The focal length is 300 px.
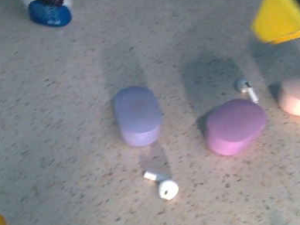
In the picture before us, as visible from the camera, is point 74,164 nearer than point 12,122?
Yes

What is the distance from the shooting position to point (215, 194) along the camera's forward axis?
0.240 meters

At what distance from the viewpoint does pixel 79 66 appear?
350mm

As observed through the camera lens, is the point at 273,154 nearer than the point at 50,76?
Yes

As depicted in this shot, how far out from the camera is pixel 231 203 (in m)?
0.235

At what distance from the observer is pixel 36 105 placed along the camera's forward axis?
307 mm

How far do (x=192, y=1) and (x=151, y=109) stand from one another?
0.258 meters

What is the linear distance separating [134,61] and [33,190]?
18.5 centimetres

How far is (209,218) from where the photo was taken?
226mm

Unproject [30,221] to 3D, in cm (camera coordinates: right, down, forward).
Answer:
(-9.0, 8.2, 22.4)

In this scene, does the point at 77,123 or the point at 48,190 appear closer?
the point at 48,190

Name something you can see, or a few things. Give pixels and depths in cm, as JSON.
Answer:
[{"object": "white earbud", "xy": [162, 185], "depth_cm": 23.3}]

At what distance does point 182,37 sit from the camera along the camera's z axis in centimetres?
39.2

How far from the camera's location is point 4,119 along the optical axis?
0.964ft

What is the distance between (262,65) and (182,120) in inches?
5.26

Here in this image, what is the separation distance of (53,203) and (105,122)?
0.296ft

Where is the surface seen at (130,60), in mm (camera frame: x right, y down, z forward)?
(-23, -61, 358)

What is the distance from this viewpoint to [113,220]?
8.85 inches
